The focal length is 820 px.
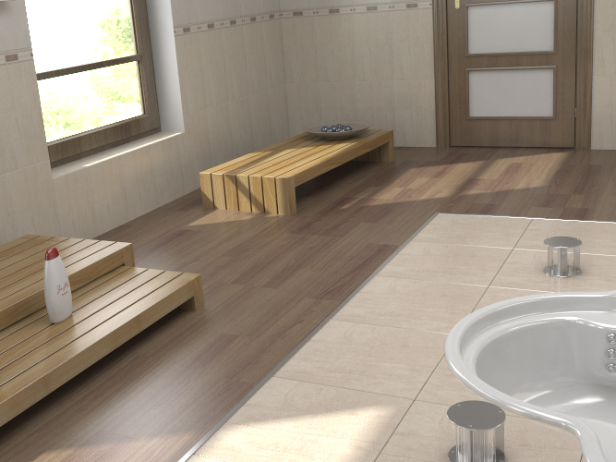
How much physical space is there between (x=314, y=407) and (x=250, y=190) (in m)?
2.34

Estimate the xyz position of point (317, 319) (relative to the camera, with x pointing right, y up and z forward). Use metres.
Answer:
(0.03, -0.34, 3.21)

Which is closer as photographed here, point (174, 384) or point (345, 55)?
point (174, 384)

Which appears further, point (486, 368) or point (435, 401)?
point (486, 368)

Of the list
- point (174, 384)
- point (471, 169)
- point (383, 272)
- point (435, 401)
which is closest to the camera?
point (435, 401)

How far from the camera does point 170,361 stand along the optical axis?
2.92m

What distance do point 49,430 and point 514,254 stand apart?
7.25 feet

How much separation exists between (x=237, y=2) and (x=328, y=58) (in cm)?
90

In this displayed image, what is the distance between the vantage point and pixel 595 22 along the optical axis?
17.9 feet

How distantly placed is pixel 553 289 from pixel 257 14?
3518mm

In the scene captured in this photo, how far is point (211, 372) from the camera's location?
9.24 feet

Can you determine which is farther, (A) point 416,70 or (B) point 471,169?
(A) point 416,70

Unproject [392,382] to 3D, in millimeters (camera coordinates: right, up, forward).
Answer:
(272, -486, 2679)

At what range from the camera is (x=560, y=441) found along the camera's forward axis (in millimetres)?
2302

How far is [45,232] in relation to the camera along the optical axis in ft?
13.6

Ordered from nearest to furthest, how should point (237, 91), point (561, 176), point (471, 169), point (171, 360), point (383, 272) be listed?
point (171, 360) → point (383, 272) → point (561, 176) → point (471, 169) → point (237, 91)

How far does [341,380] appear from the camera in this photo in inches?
107

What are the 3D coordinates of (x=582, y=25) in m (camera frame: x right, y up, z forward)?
(1.80, 1.36, 5.49)

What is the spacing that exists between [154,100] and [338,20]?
174 cm

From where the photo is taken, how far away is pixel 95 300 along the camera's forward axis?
316 centimetres

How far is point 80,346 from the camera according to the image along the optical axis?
275 centimetres

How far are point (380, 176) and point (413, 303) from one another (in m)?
2.21

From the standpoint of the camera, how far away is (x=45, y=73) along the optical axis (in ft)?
14.1
